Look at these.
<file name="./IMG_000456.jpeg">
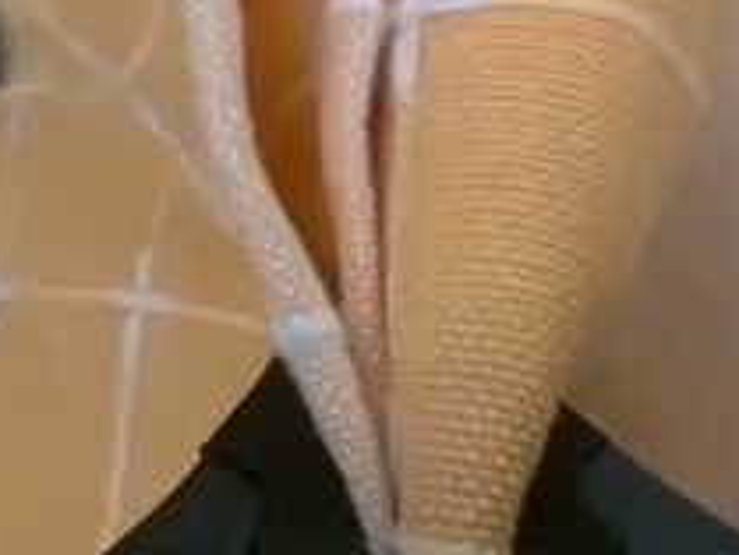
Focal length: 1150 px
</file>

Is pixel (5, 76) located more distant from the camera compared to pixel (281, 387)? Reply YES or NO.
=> YES
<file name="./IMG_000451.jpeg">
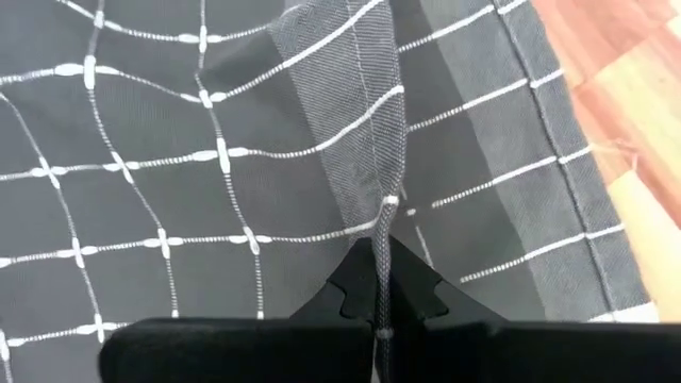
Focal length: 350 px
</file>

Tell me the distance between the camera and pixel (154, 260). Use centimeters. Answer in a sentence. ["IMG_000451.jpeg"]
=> It's about 13.9 cm away.
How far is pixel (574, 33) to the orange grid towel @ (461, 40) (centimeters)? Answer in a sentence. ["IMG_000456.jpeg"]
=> I get 0.9 cm.
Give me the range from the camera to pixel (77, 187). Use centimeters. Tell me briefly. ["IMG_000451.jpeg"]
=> Approximately 13.9 cm.
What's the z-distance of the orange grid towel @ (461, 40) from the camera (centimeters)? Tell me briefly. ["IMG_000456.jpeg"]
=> 8.9 cm, roughly.
